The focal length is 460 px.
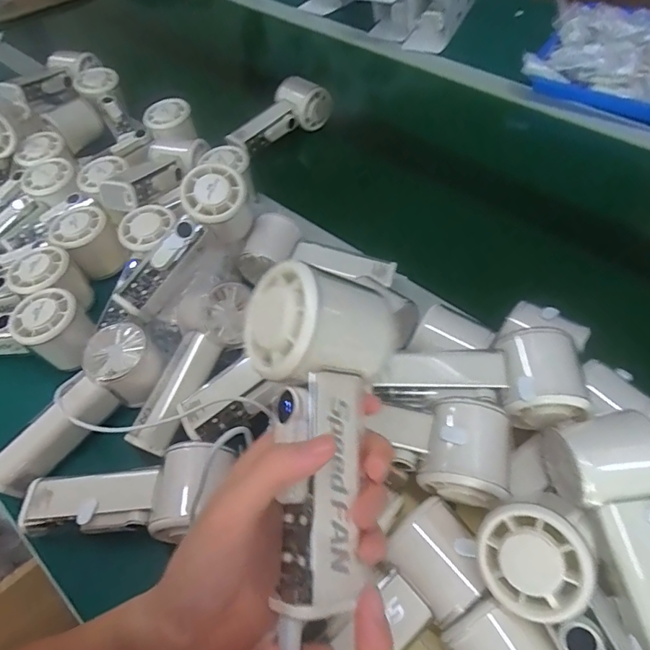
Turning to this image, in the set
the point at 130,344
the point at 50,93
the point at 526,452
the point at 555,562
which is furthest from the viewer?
the point at 50,93

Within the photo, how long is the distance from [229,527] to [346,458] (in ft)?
0.193

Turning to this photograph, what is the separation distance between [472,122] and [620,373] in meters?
0.631

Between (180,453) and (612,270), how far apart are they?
1.694ft

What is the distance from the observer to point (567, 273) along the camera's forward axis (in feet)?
1.832

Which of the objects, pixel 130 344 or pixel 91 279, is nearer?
pixel 130 344

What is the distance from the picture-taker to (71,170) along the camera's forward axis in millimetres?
515

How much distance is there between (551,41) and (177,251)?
2.342 feet

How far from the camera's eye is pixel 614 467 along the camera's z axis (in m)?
0.280

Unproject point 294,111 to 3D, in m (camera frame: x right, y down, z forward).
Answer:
(-0.041, -0.288, 0.625)

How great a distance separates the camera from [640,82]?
2.168 feet

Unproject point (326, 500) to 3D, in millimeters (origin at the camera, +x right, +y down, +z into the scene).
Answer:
(1, 76, 201)

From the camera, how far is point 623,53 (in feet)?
2.233

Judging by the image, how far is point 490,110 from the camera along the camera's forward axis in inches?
30.52

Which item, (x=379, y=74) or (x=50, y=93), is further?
(x=379, y=74)

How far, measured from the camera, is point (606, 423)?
296 millimetres

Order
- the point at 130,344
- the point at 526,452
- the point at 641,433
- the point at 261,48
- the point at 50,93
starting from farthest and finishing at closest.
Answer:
the point at 261,48 → the point at 50,93 → the point at 130,344 → the point at 526,452 → the point at 641,433

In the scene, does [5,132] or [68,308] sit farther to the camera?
[5,132]

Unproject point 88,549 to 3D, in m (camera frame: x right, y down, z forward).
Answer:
(-0.180, 0.170, 0.351)

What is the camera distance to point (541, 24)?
888 millimetres

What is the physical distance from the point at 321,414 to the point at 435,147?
92.3cm

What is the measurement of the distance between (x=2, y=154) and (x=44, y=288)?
9.37 inches

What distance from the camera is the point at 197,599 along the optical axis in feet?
0.605
